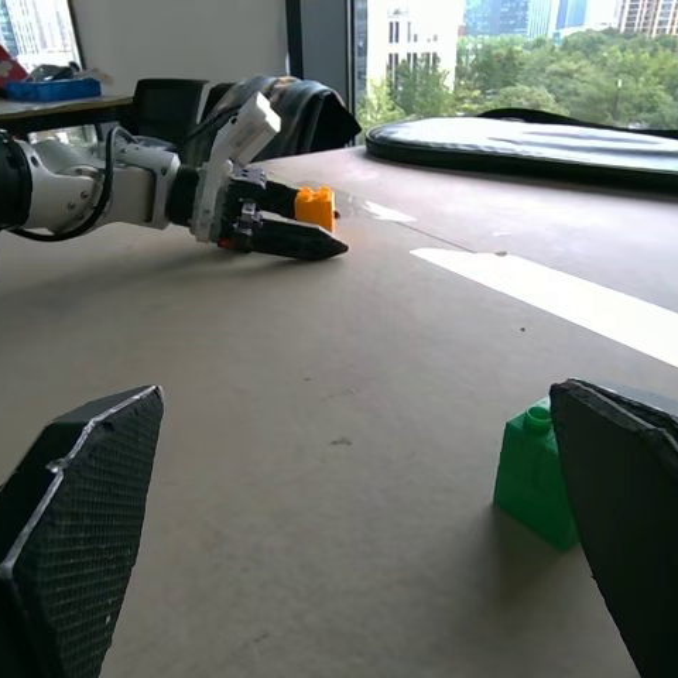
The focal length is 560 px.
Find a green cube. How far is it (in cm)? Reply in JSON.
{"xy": [531, 493], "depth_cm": 19.7}
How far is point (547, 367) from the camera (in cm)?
28.8
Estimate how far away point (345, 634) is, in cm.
17.0
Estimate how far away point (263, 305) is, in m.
0.381
